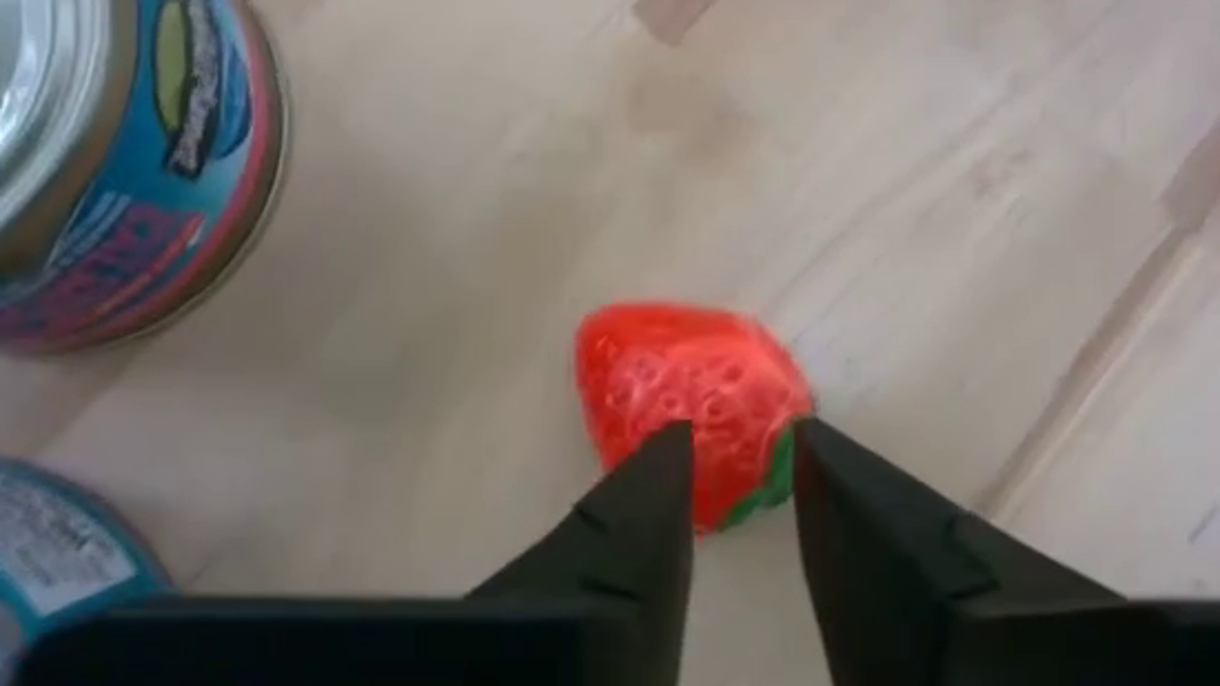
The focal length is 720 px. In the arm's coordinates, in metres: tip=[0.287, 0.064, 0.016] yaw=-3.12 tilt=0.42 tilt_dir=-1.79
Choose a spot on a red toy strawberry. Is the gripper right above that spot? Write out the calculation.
Red toy strawberry: pixel (677, 389)
Spot straight below the gripper: (737, 438)
Offset right in the image ≈ -0.010 m
Offset up in the image ≈ 0.008 m
Image right, in the arm's axes = (cos(yaw), sin(yaw)) = (cos(-3.12), sin(-3.12)) = (-1.000, -0.022)
Image up, in the arm's axes = (-sin(yaw), cos(yaw)) = (0.022, -1.000)
Move = offset right × image right + offset up × image up = -0.010 × (-1.000, -0.022) + 0.008 × (0.022, -1.000) = (0.010, -0.008) m
Target = tip + move = (0.287, 0.064) + (0.010, -0.008) = (0.297, 0.056) m
Length of the move = √(0.010² + (-0.008)²) = 0.013 m
Lined up (within 0.02 m)? 0.013 < 0.02, so yes
